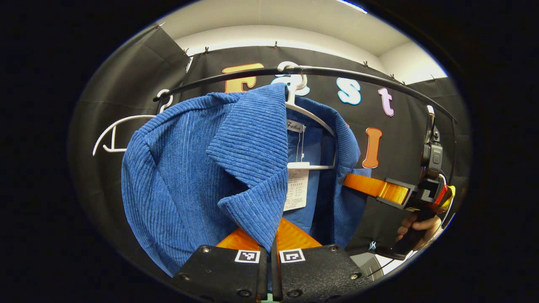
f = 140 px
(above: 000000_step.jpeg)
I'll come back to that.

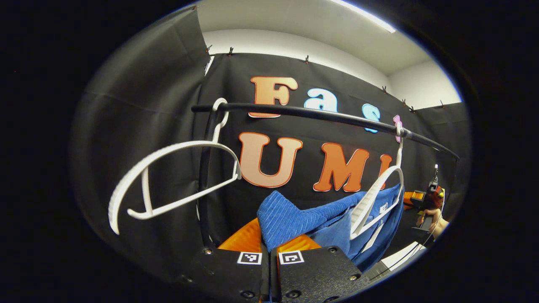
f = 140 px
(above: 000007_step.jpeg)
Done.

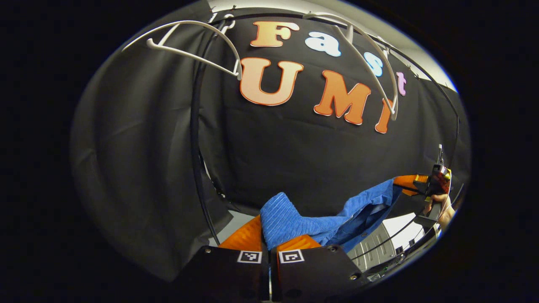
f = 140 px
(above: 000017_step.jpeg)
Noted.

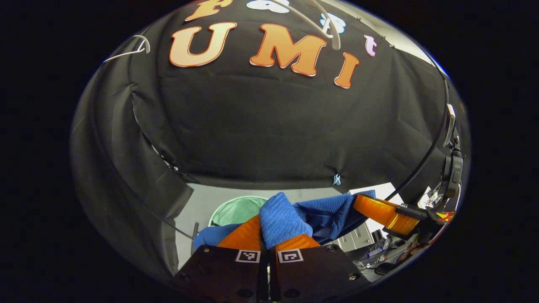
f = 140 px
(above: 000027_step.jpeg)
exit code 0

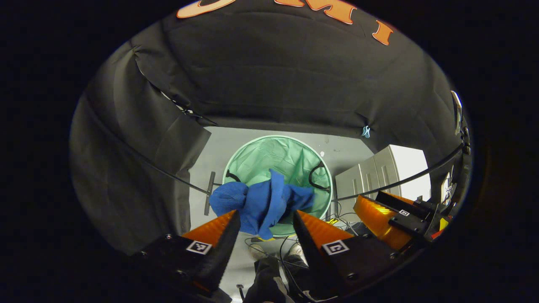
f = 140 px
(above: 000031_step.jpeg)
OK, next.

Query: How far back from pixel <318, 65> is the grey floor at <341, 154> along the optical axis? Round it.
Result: 54 centimeters
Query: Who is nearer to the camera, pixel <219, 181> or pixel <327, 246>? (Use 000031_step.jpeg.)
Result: Pixel <327, 246>
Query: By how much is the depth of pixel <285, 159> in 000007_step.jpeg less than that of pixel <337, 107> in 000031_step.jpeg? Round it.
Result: 10 centimeters
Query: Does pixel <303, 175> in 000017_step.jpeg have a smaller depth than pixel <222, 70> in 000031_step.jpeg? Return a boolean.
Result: False
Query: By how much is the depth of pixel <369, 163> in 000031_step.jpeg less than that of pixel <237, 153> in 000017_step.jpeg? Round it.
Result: 31 centimeters
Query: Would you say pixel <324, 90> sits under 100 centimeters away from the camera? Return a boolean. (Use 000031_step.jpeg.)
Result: True
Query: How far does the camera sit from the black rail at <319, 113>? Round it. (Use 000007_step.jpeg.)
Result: 19 centimeters
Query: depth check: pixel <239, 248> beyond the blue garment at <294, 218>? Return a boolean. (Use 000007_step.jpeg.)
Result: False
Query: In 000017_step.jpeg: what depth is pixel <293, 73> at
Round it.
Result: 56 centimeters
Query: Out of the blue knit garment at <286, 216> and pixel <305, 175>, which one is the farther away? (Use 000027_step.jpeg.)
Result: Pixel <305, 175>
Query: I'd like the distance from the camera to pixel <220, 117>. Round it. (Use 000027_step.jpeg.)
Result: 66 centimeters
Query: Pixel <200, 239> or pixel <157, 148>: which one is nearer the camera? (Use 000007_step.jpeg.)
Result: Pixel <157, 148>
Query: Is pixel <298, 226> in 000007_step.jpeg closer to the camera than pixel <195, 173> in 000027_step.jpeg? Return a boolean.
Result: True
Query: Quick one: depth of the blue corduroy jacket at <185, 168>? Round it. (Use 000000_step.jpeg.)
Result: 10 centimeters
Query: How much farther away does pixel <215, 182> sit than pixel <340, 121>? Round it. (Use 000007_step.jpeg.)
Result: 51 centimeters
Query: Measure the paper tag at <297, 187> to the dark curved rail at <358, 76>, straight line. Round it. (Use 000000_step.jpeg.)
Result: 23 centimeters
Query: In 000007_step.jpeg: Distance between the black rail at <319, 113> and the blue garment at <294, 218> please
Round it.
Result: 17 centimeters
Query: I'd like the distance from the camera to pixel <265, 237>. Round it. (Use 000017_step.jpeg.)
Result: 9 centimeters
